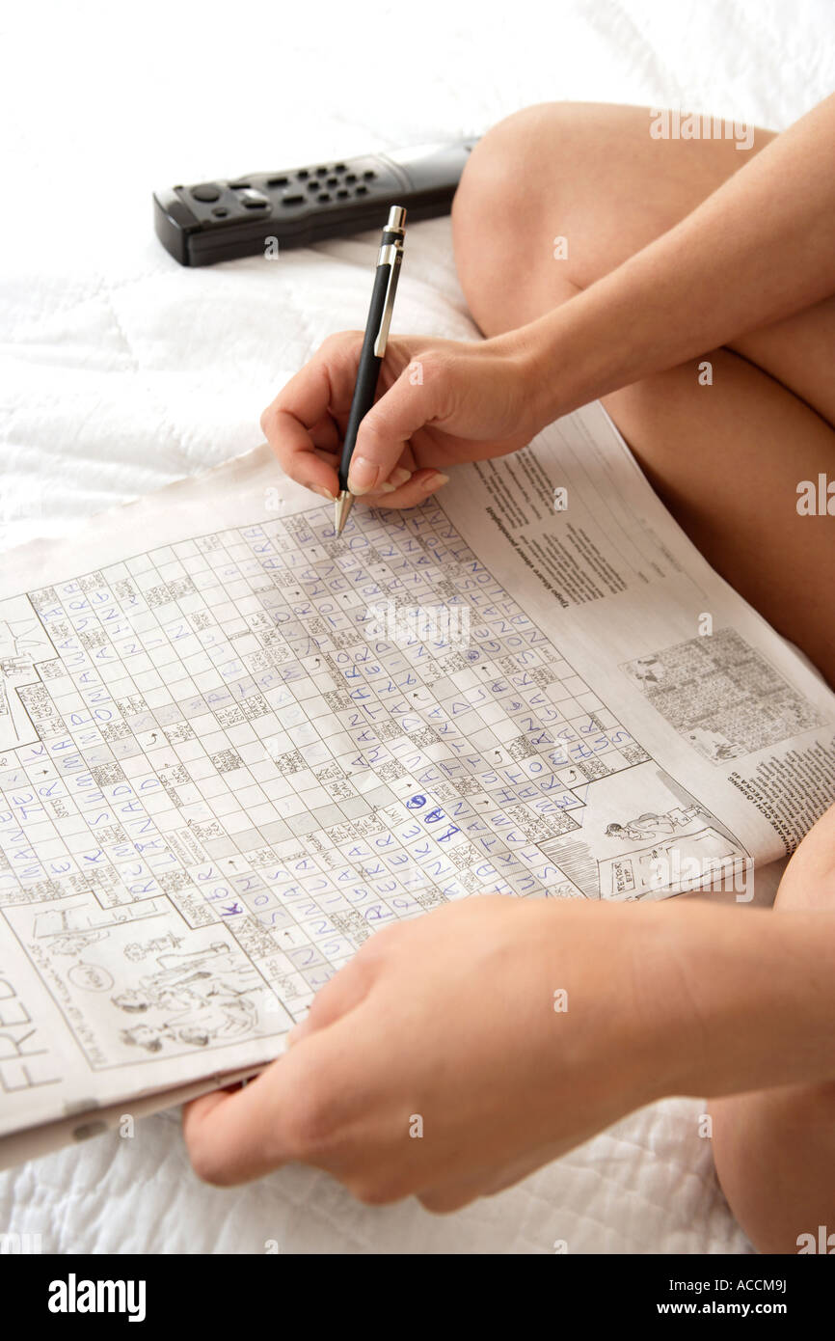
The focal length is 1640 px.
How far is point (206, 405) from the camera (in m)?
0.767
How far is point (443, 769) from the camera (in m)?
0.642
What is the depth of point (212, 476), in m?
0.728
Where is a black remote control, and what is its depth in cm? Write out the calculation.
Pixel: (305, 202)
Opposite edges: (157, 233), (463, 169)
Size in pixels = √((463 - 157)² + (233 - 169)²) = 313 px
Real size ≈ 16.5 cm
Depth = focal length × real size / size in pixels = 1640 × 16.5 / 313 = 86.5 cm
